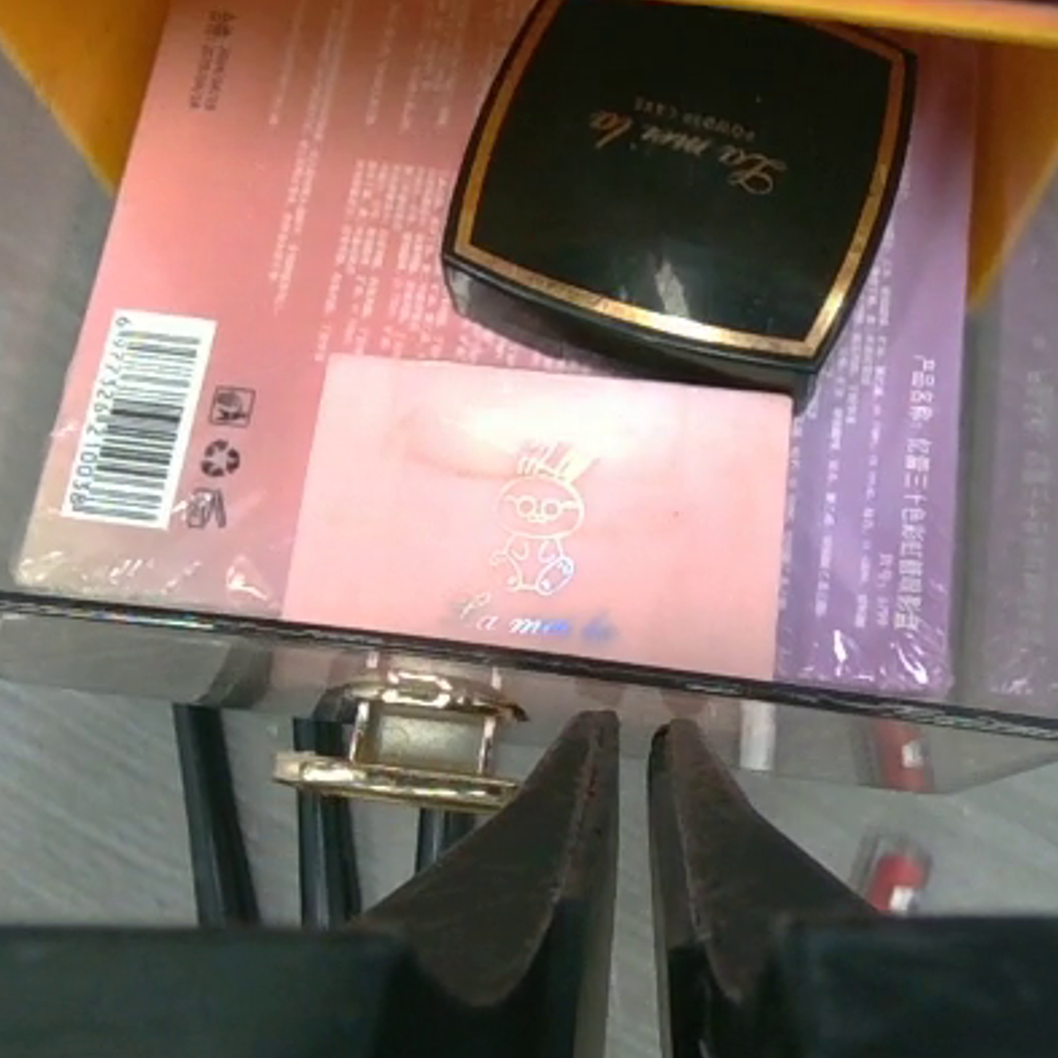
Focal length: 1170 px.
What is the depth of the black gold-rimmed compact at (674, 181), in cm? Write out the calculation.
Real size ≈ 6.9 cm
Edges: (474, 138), (884, 227)
Apparent size = √((884 − 474)² + (227 − 138)²) = 420 px
Depth = focal length × real size ÷ apparent size = 1170 × 6.9 ÷ 420 = 19.2 cm
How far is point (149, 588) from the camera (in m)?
0.187
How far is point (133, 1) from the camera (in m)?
0.200
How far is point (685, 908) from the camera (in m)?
0.087
